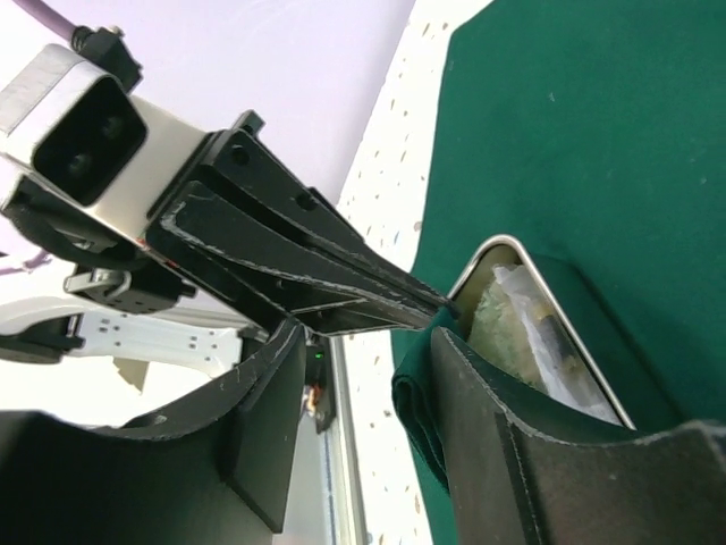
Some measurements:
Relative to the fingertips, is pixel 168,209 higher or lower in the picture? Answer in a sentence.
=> Pixel 168,209 is higher in the picture.
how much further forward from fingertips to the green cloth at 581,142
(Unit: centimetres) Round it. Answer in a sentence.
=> The approach-axis offset between the TCP and the green cloth at 581,142 is 15 cm.
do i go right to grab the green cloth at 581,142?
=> yes
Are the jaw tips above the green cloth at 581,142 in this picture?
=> No.
